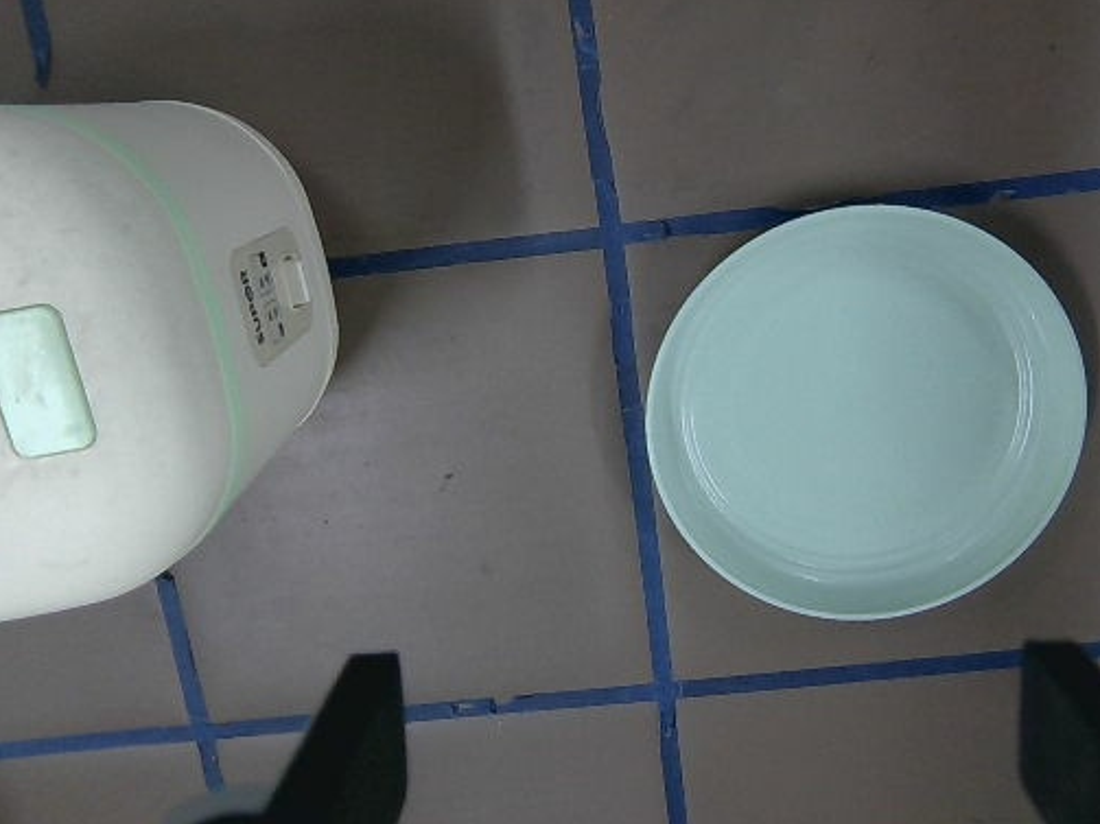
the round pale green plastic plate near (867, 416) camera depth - 48.1 centimeters
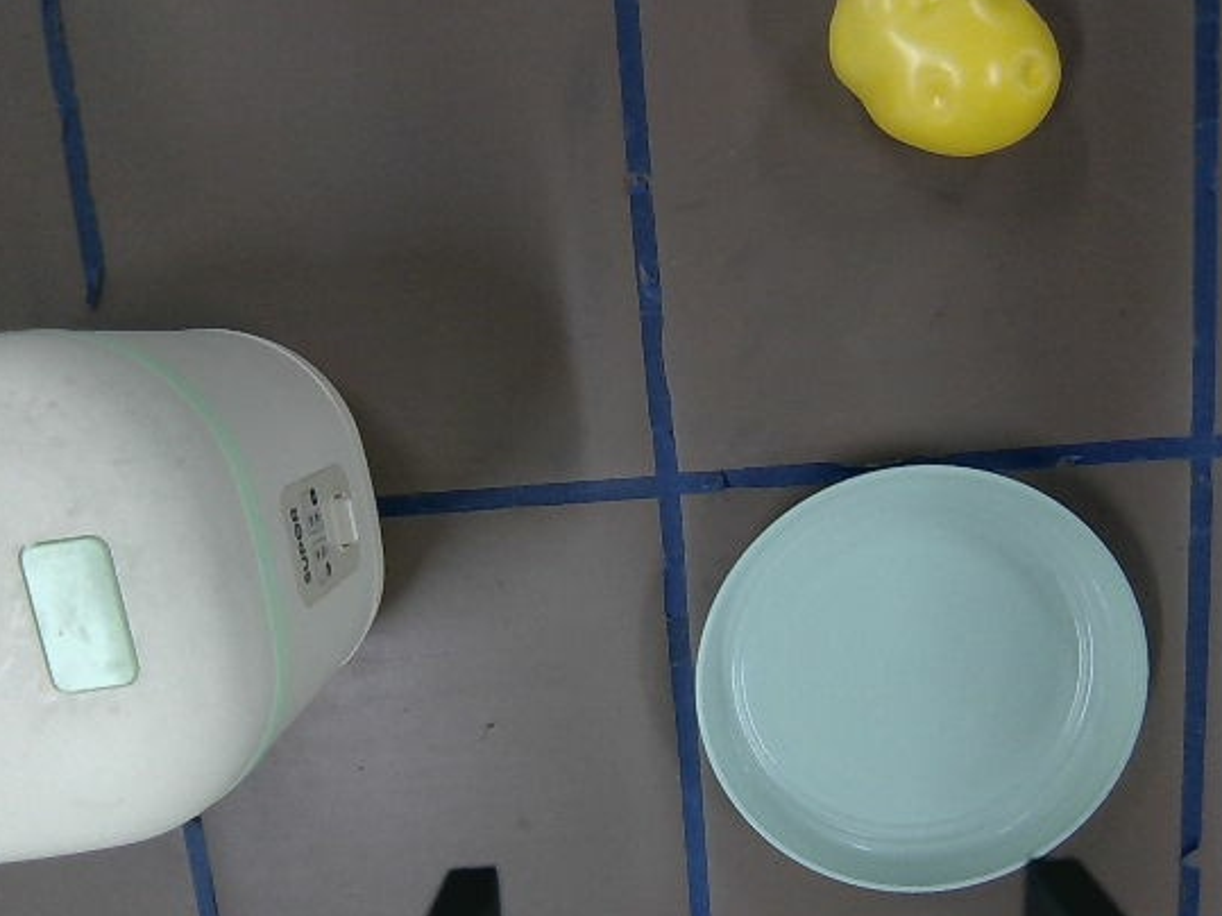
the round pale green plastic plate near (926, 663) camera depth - 48.4 centimeters
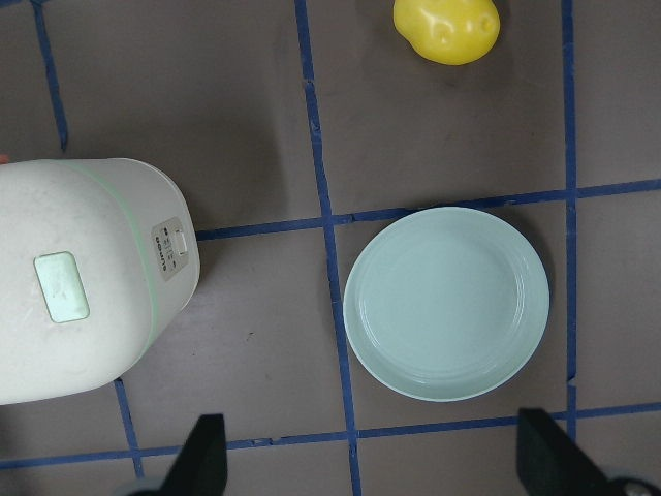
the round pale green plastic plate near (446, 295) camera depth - 48.4 centimeters
